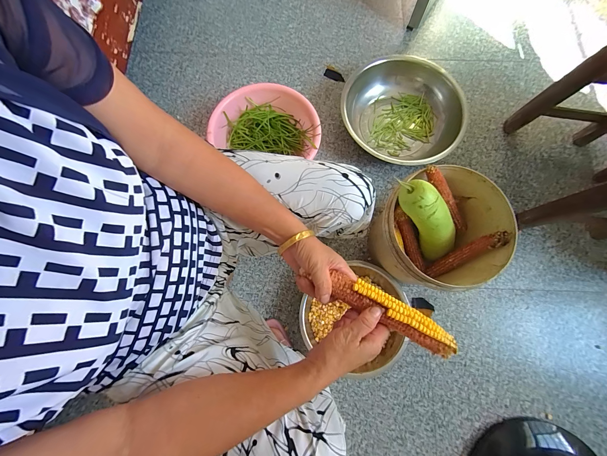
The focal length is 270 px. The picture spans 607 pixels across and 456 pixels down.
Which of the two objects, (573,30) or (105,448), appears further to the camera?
(573,30)

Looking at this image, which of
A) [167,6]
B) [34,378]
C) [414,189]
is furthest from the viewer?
[167,6]

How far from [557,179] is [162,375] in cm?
118.0

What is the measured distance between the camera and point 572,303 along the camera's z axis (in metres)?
0.770

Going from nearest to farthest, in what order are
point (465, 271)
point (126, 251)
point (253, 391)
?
point (126, 251) → point (253, 391) → point (465, 271)

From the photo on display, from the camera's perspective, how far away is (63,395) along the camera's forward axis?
19.6 cm

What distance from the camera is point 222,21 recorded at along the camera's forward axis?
1.014 meters

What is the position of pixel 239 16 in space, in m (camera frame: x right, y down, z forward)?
(-0.240, -0.799, 1.012)

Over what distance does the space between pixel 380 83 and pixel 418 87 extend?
4.88 inches

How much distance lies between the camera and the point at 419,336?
328mm

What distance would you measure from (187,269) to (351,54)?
1004mm

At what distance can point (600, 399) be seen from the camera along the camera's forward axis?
710mm

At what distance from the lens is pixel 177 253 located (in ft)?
1.070

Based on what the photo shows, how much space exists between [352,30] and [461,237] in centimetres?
85.7

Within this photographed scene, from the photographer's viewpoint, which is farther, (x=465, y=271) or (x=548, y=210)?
(x=548, y=210)

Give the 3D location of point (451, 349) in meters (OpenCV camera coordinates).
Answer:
(0.179, 0.146, 0.323)

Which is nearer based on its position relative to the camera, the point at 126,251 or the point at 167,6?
the point at 126,251

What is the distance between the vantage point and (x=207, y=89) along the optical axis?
940 millimetres

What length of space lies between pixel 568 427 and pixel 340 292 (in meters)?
0.829

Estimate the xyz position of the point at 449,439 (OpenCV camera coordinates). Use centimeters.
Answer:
(37.4, 53.9, 68.3)

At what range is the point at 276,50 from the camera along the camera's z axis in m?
0.981

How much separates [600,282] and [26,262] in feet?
4.013

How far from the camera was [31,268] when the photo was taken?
0.174m
